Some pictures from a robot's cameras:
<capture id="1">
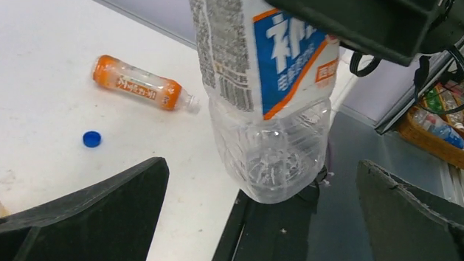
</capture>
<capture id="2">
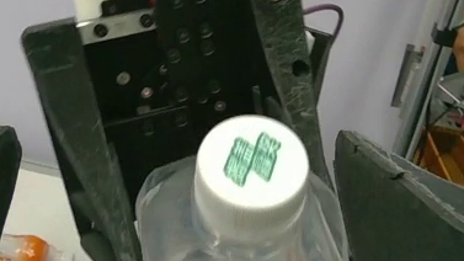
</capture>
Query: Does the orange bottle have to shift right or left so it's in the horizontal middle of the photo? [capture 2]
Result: right
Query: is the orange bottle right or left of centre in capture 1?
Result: left
